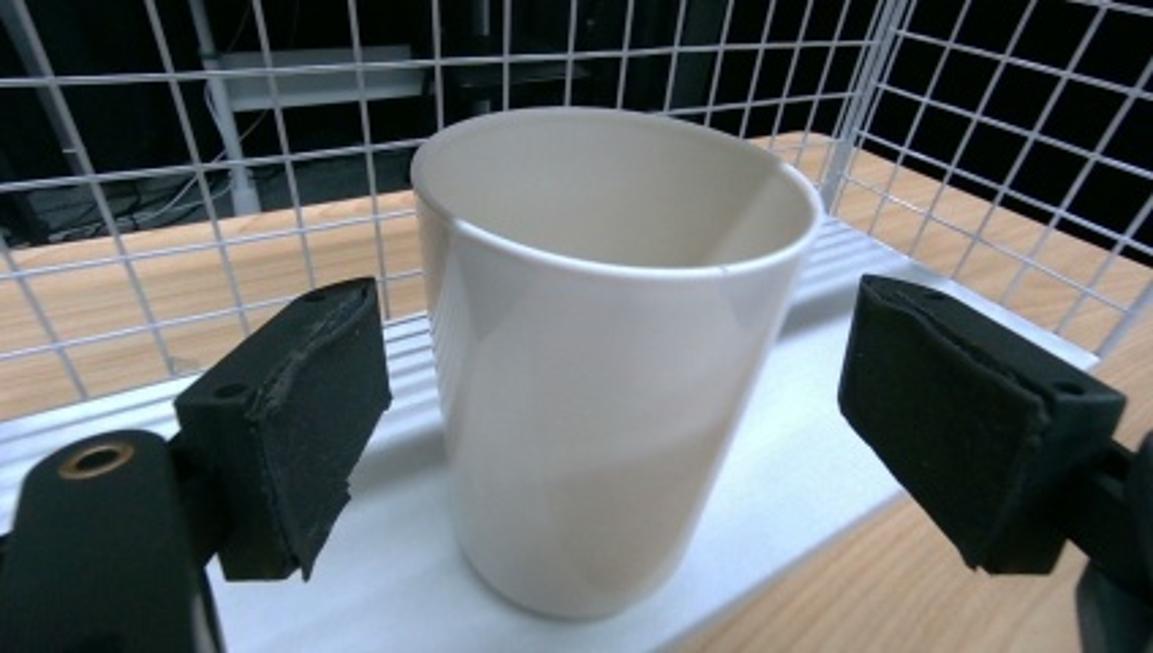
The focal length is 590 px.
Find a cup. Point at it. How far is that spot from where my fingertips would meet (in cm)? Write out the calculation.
Where the fingertips would meet: pixel (602, 301), depth ≈ 10.8 cm
Cup: pixel (618, 227), depth ≈ 14.8 cm
Forward = object depth - fingertip depth = 14.8 - 10.8 = 4.0 cm
Right of the fingertips ≈ 0.6 cm
Down from the fingertips ≈ -2.0 cm
Total distance = √(forward² + right² + down²) = √(4.0² + 0.6² + (-2.0)²) = 4.5 cm
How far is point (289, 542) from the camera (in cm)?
7.1
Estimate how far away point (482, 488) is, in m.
0.129
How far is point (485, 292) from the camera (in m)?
0.094
